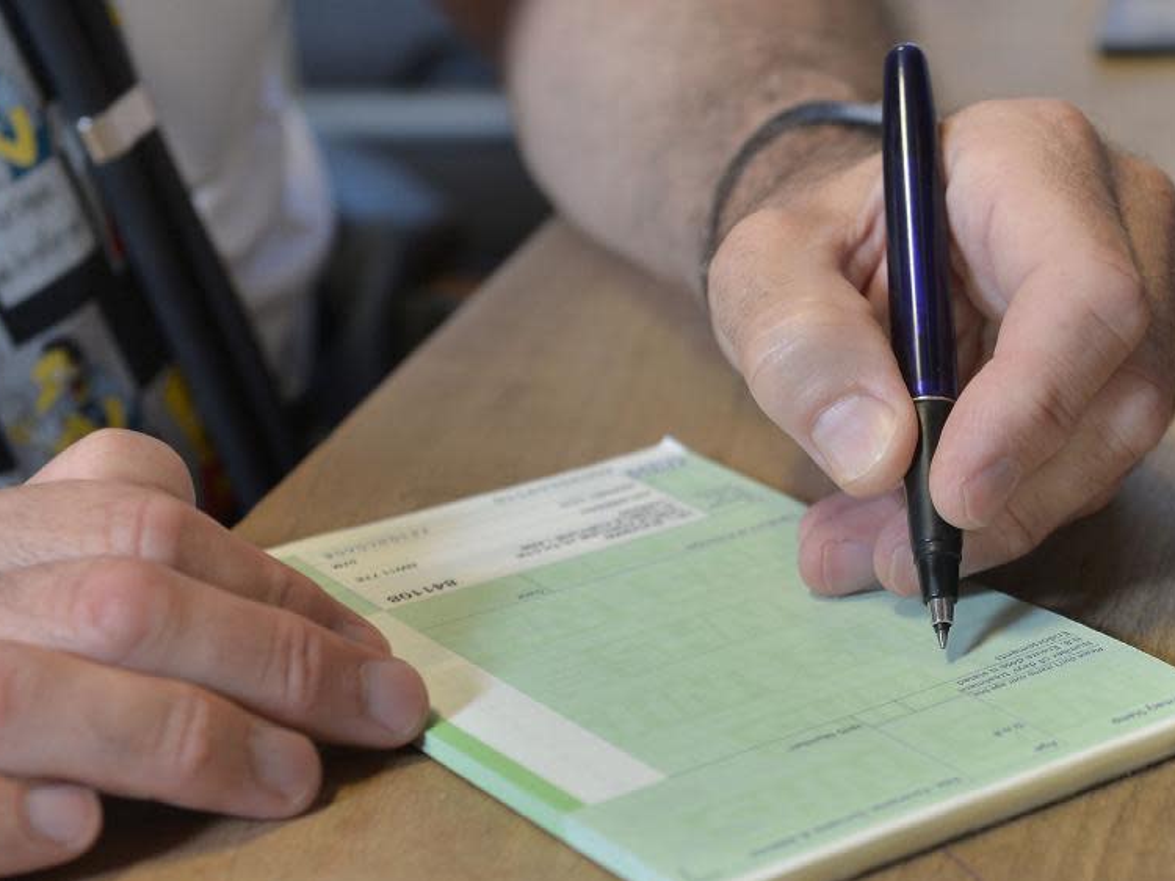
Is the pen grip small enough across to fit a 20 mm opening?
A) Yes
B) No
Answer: A
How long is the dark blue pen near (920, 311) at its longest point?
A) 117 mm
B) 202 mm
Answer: A
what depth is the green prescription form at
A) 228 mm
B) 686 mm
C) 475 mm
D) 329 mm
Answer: C
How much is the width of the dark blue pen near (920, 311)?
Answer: 11 mm.
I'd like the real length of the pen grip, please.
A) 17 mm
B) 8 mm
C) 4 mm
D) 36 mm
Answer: D
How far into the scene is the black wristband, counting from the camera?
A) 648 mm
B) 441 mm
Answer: A
